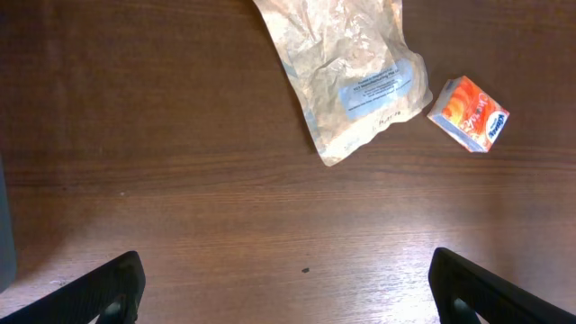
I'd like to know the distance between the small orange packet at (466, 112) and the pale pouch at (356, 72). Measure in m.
About 0.130m

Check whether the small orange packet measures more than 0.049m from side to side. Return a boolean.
True

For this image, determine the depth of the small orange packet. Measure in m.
About 0.308m

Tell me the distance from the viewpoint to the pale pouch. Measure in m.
About 0.284m

